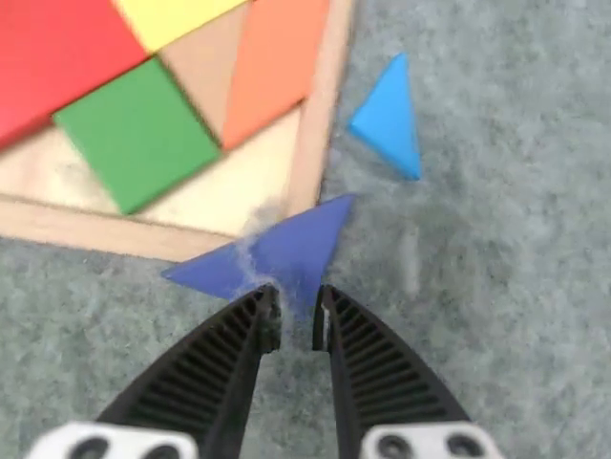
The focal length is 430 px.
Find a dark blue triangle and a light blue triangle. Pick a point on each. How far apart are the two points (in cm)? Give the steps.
Dark blue triangle: pixel (276, 253), depth ≈ 14.3 cm
Light blue triangle: pixel (391, 120), depth ≈ 15.8 cm
Difference in the image plane ≈ 6.3 cm
Depth difference = 15.8 - 14.3 = 1.5 cm
Distance = sqrt(difference in the image plane^2 + depth difference^2) = sqrt(6.3^2 + 1.5^2) = 6.5 cm
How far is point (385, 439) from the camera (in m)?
0.074
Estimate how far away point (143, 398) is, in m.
0.083
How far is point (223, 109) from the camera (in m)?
0.143
